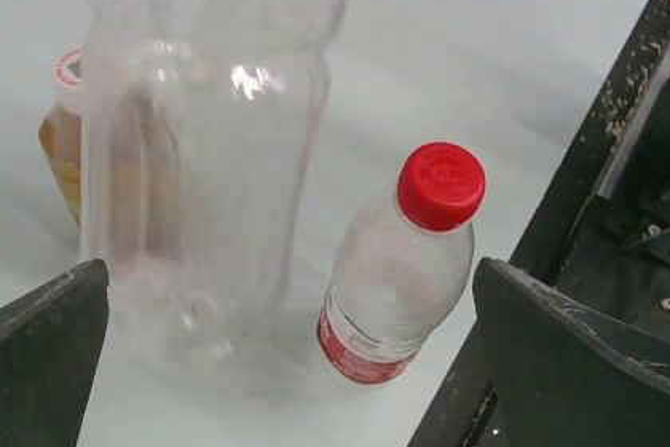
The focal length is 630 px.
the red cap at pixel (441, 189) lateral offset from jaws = 5.4 centimeters right
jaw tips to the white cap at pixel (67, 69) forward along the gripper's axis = 16.0 centimeters
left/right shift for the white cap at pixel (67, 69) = 11.0 centimeters left
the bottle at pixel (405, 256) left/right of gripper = right
